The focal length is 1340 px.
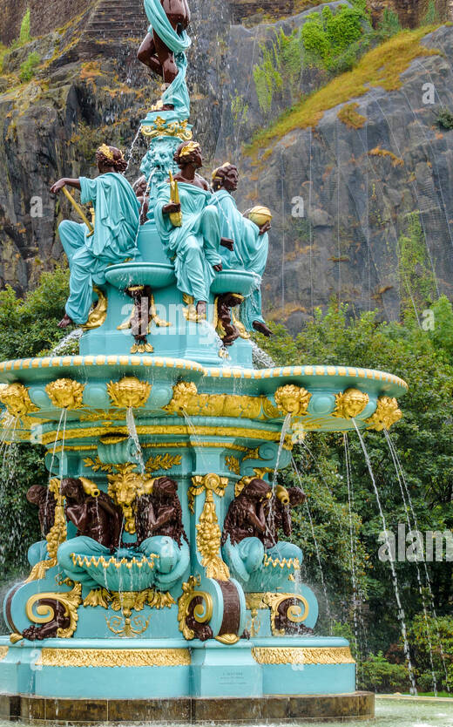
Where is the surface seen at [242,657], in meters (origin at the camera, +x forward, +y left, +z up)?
(11.20, -0.13, -2.45)

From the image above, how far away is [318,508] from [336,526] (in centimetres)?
56

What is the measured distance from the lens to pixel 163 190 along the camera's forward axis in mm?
12882

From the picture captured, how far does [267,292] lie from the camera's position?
5603cm

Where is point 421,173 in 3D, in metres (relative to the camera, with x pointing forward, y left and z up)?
(58.85, -8.47, 8.29)

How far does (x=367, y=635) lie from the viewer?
29.9 m

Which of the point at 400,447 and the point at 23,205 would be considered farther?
the point at 23,205

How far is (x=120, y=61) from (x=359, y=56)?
38.9 ft

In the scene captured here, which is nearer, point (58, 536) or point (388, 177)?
point (58, 536)

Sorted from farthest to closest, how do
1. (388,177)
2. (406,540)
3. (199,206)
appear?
(388,177), (406,540), (199,206)

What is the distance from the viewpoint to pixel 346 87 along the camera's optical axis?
6335cm

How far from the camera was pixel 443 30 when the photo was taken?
6437cm

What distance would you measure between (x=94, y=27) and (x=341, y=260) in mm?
18402

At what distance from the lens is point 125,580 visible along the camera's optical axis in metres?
11.4

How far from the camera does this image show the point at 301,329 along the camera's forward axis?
52.5 meters

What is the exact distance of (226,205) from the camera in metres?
12.9

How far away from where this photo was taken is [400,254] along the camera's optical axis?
5674cm

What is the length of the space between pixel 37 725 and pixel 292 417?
354 centimetres

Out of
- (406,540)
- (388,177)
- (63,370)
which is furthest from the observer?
(388,177)

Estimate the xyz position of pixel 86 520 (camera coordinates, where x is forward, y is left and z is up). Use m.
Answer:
(11.80, 1.23, -1.39)

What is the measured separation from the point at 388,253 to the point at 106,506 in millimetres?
46551

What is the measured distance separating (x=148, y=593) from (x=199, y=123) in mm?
52407
